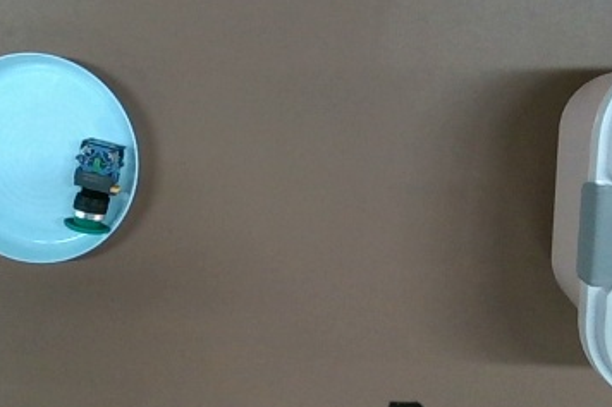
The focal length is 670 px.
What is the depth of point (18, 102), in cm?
58.9
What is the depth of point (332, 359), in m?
0.597
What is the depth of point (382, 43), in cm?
55.3
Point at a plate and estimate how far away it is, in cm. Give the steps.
Position in the image: (16, 119)
Edges: (36, 54), (36, 261)
Size in the image = 261 - 54 = 207 px
Physical size ≈ 18.4 cm
Distance = focal length * physical size / size in the image = 670 * 18.4 / 207 = 59.6 cm
